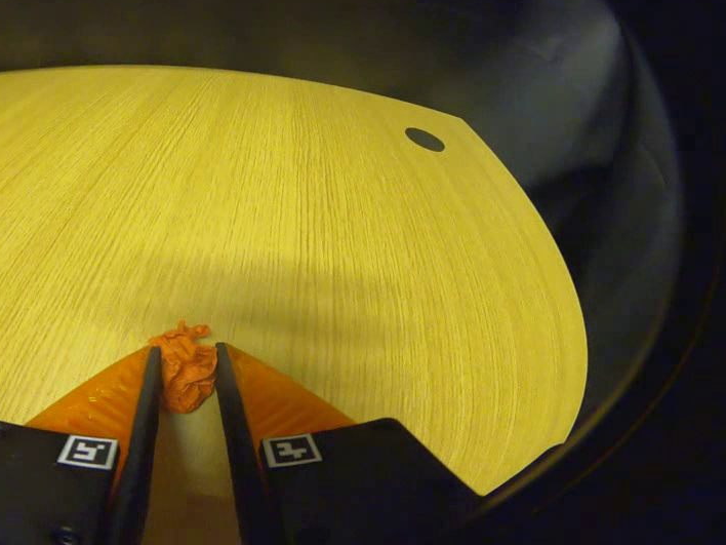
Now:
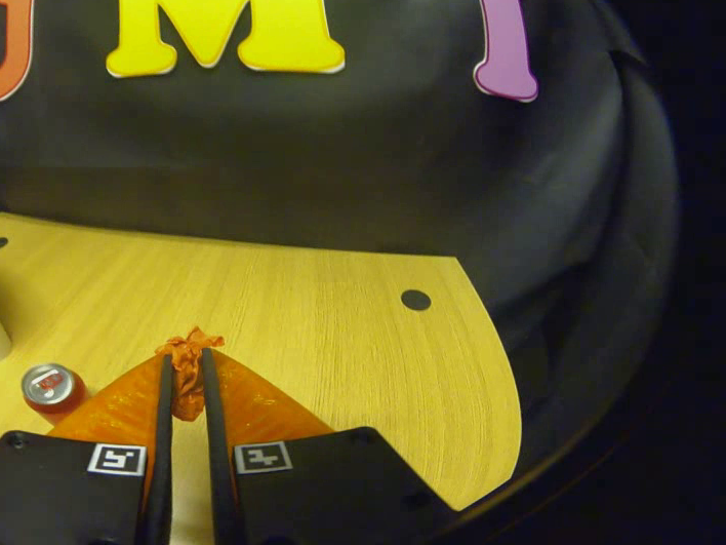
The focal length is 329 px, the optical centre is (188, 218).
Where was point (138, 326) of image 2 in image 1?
[50, 143]
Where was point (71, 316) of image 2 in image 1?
out of view
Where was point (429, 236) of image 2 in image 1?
[429, 84]
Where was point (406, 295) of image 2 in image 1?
[412, 131]
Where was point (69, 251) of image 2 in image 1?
out of view
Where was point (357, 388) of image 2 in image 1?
[364, 222]
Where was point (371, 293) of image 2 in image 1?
[365, 126]
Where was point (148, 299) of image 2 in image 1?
[71, 119]
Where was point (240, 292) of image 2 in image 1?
[191, 109]
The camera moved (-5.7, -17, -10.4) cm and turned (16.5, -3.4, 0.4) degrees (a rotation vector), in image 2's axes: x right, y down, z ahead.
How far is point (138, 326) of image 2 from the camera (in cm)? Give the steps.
Match in image 1: (50, 143)
Lens distortion: too large to triangulate
Estimated depth ≈ 44.5 cm
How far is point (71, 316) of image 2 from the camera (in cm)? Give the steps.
Match in image 1: out of view, so can't triangulate
Estimated depth ≈ 46.5 cm
